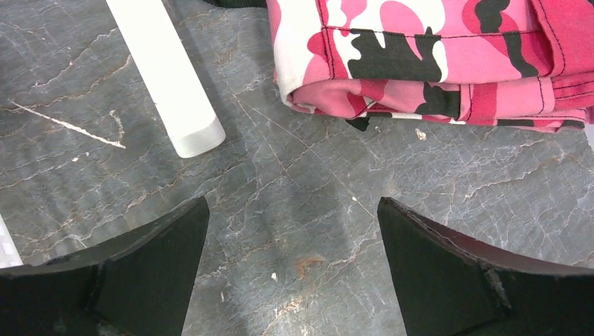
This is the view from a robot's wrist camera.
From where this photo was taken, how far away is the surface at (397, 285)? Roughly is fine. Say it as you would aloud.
Twelve centimetres
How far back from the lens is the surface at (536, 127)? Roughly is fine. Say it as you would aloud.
Twenty-three centimetres
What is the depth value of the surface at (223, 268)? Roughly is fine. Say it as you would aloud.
Eighteen centimetres
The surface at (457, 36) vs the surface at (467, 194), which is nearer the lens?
The surface at (457, 36)
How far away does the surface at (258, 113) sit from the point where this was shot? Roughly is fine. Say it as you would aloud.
Twenty centimetres
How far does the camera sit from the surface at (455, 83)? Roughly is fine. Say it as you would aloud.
Eighteen centimetres
